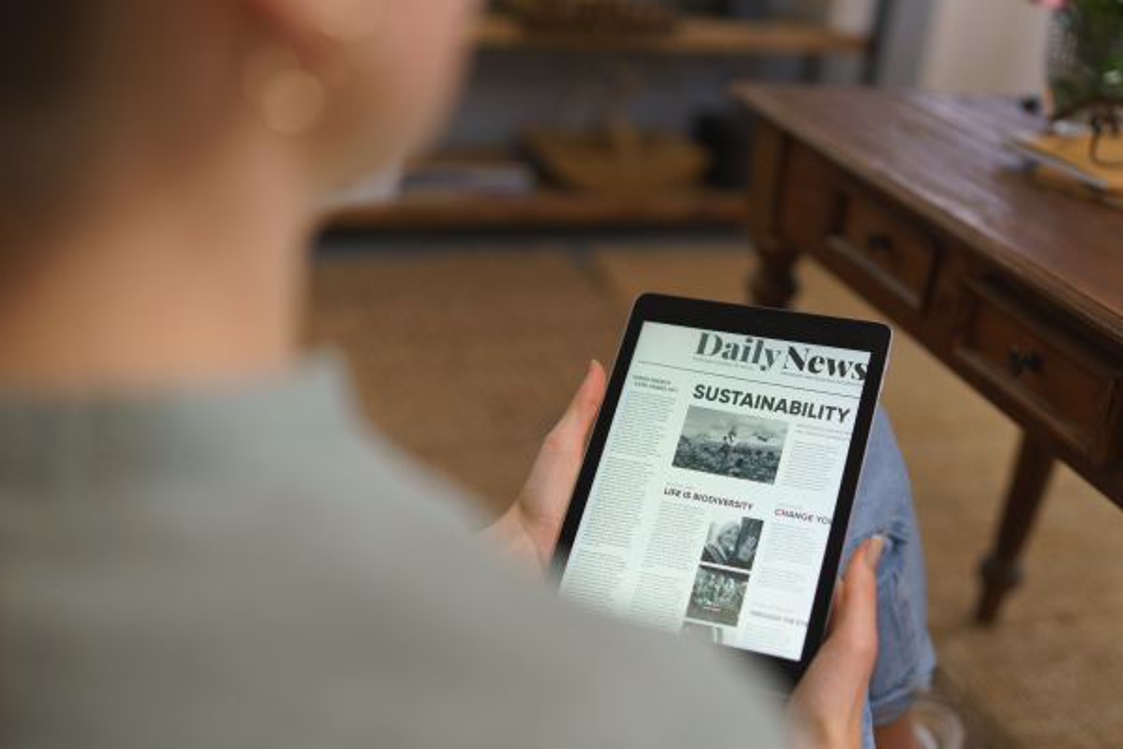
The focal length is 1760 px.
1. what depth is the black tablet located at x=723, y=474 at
About 45.2 in.
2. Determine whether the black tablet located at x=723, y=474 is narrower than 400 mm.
yes
